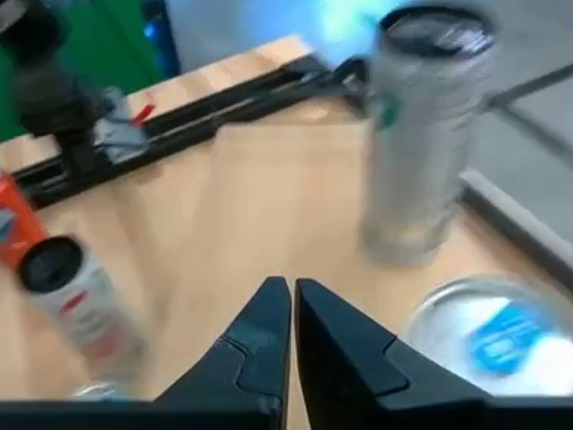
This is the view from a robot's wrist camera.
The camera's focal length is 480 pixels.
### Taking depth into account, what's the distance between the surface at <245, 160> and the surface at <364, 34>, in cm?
235.3 cm

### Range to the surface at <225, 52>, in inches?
102.4 in

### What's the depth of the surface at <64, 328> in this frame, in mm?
357 mm

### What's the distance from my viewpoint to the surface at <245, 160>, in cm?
42.0 cm

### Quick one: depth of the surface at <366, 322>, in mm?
82 mm

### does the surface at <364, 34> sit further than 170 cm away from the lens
yes

